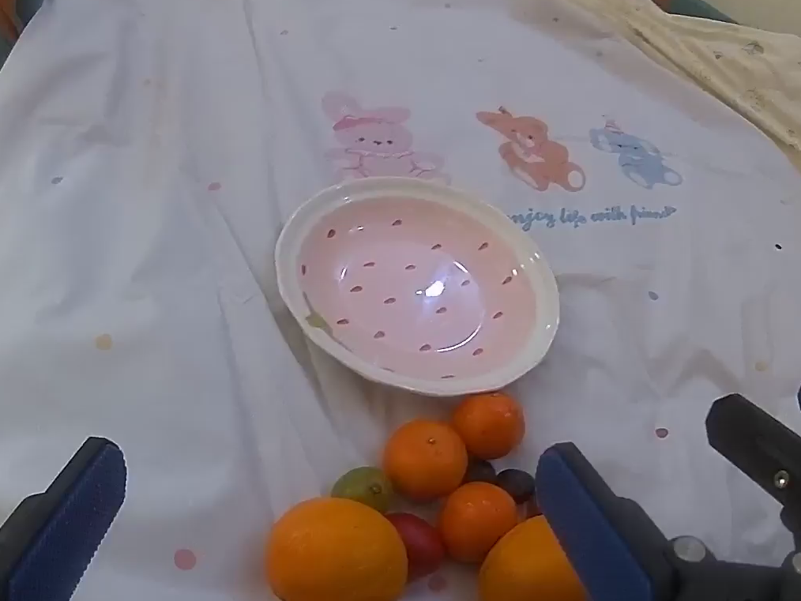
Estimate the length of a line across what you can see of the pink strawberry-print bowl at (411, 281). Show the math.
Real span ≈ 19.8 cm
Opposite edges: (277, 244), (557, 325)
Span in the image = √((557 − 277)² + (325 − 244)²) = 291 px
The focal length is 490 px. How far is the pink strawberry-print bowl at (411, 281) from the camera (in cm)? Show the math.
Depth = focal length × real span / span in the image = 490 × 19.8 / 291 = 33.3 cm
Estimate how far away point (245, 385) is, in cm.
26.3
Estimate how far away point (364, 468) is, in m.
0.23
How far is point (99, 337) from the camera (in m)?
0.25
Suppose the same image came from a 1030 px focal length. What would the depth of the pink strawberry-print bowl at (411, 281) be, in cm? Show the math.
Depth = focal length × real span / span in the image = 1030 × 19.8 / 291 = 70.1 cm
